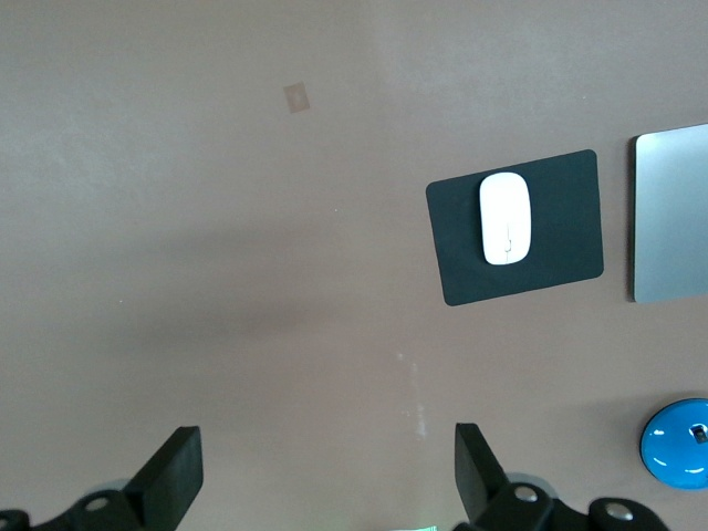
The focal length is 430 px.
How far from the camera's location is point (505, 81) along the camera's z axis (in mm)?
485

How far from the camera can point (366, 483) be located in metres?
0.632

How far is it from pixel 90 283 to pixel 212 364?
190mm

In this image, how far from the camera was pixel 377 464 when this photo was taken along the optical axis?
2.041ft

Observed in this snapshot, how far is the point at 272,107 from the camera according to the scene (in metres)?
0.492

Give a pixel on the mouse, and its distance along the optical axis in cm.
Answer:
(506, 218), 51.7 cm

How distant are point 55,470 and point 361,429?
0.460 m

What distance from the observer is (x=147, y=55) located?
18.75 inches

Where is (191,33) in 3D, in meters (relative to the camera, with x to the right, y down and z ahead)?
(-0.183, -0.261, 0.470)

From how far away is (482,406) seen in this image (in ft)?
1.956

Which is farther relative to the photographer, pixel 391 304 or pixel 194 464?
pixel 391 304

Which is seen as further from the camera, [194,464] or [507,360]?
[507,360]

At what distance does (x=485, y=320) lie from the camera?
56.5 cm

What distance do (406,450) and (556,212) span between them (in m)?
0.385

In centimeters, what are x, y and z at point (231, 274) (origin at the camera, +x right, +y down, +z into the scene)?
(-16.1, 0.6, 55.0)

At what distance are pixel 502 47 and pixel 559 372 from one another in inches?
16.51

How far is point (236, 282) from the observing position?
1.812 feet

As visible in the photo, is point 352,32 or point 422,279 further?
point 422,279
